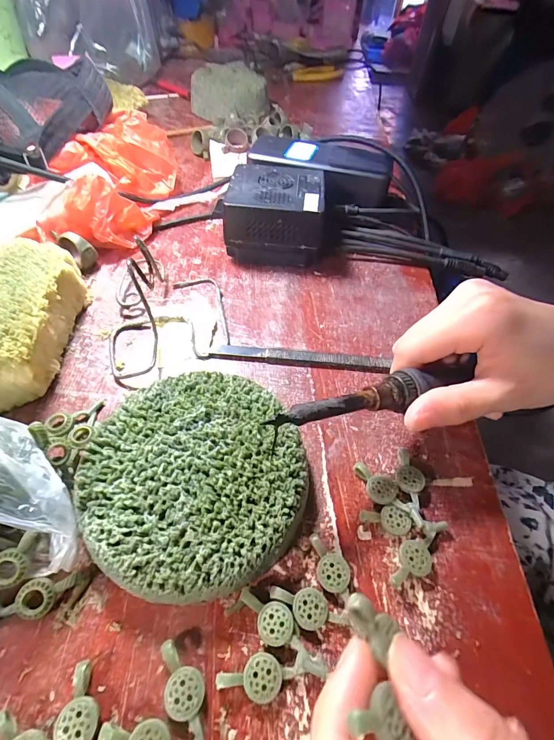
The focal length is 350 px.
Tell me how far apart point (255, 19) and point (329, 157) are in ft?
2.658

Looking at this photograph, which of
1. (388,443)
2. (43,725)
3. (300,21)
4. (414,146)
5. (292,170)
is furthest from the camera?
(414,146)

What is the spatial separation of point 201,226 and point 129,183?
68mm

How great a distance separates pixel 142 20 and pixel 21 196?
1.536 ft

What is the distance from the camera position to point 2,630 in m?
0.142

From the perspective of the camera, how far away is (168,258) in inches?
11.51

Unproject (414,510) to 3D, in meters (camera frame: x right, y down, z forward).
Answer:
(0.064, 0.066, 0.170)

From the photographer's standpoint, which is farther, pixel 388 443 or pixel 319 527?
pixel 388 443

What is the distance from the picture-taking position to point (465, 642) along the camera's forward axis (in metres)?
0.147

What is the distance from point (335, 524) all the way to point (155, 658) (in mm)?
90

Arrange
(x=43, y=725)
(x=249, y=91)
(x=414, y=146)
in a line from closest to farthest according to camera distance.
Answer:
(x=43, y=725)
(x=249, y=91)
(x=414, y=146)

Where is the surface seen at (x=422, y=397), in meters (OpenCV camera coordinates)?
(0.069, 0.012, 0.171)

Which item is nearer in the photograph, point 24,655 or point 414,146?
point 24,655

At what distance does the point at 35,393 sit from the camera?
0.199m

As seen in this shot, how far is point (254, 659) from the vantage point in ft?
0.452

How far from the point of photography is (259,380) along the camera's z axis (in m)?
0.222

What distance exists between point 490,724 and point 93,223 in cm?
32.6

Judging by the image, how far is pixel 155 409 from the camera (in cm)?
18.0

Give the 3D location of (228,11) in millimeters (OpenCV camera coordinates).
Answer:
(-115, -853, 813)

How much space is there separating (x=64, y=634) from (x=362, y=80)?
0.876 m

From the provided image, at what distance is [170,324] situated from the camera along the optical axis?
0.794 feet

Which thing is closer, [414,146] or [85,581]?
[85,581]

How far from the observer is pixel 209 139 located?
0.408 meters
